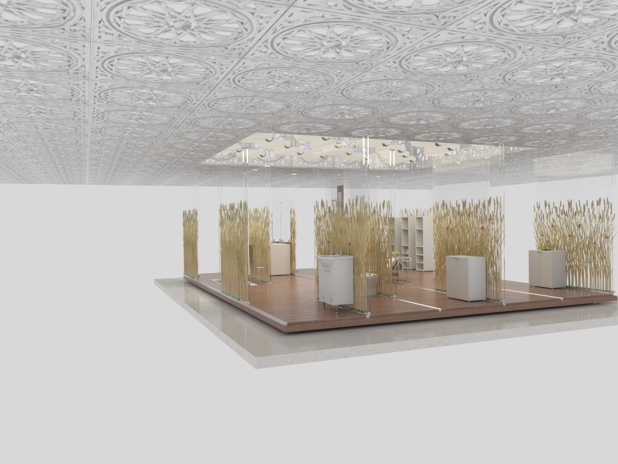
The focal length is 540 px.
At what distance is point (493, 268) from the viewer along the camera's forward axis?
8.76 m

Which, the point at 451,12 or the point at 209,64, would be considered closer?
the point at 451,12

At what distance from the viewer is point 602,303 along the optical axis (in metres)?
9.51

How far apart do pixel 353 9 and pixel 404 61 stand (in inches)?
52.4

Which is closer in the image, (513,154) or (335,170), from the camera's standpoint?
(335,170)

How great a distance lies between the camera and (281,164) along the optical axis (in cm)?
1389

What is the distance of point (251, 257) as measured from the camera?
503 inches

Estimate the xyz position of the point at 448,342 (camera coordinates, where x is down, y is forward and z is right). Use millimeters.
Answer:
(1442, 7008, 1822)

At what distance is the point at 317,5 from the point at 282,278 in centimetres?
984

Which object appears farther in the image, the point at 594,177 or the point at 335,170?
the point at 594,177

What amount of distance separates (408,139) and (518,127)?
1862mm

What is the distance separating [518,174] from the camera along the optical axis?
55.5 ft

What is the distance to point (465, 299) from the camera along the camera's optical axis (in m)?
8.87

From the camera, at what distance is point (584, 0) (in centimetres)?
358

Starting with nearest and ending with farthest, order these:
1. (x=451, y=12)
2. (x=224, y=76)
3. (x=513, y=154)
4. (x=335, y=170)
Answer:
1. (x=451, y=12)
2. (x=224, y=76)
3. (x=335, y=170)
4. (x=513, y=154)

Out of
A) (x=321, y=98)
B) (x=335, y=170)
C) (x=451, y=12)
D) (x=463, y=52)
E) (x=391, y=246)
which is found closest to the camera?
(x=451, y=12)

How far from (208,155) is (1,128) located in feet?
13.7

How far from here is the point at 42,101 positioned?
628 centimetres

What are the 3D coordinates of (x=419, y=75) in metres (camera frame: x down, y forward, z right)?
(-1.57, 5.38, 1.11)

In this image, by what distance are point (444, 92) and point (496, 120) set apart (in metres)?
2.13

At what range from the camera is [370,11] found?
12.2ft

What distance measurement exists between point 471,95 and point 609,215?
497cm

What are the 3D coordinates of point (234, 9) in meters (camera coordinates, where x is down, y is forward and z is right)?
(-1.52, 3.66, -0.51)
